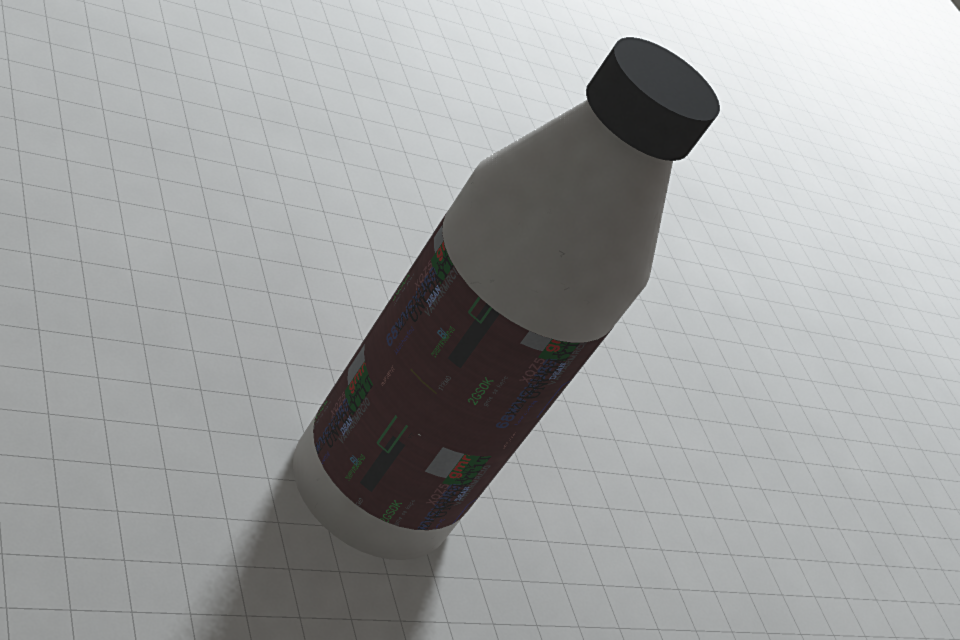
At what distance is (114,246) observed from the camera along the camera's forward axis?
1.494 ft

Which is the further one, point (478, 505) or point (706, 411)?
point (706, 411)

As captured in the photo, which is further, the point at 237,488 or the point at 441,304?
the point at 237,488

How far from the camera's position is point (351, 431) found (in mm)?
401

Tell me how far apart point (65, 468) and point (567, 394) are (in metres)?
0.195

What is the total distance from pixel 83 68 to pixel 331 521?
0.661 ft

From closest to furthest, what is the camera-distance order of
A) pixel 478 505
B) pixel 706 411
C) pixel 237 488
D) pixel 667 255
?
pixel 237 488, pixel 478 505, pixel 706 411, pixel 667 255

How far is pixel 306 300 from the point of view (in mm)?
483

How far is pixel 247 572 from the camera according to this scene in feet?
1.285

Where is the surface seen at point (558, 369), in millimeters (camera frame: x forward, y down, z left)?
(375, 13, -20)

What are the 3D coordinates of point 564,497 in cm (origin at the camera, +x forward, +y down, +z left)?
(47.9, 5.9, -2.8)

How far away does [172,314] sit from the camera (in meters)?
0.447

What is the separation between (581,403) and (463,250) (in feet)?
0.552

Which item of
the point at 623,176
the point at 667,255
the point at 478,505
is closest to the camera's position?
the point at 623,176

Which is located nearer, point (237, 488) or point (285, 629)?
point (285, 629)

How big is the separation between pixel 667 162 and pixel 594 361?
0.199 metres

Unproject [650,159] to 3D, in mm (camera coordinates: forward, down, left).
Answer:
(346, -38, -41)

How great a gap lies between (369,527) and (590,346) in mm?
88

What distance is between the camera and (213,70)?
1.807ft

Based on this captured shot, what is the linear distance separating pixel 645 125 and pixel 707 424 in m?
0.234

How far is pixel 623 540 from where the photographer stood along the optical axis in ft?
1.569

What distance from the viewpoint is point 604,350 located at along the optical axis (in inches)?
21.64

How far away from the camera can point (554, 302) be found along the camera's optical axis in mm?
356
